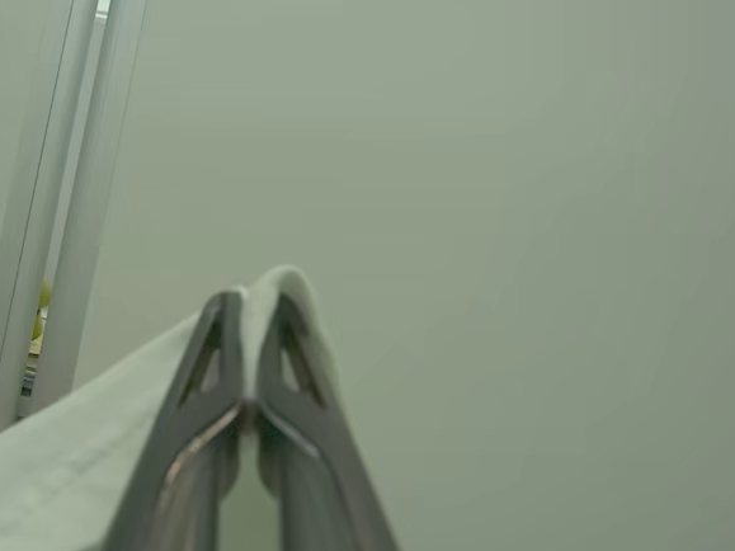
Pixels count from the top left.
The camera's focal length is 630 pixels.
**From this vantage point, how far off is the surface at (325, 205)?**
554 millimetres.

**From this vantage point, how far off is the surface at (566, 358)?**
576 millimetres.

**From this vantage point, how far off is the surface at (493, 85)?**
589 millimetres.

